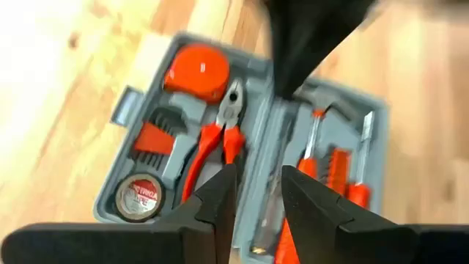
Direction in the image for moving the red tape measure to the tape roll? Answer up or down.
down
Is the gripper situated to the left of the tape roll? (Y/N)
N
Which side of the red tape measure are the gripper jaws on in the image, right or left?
right
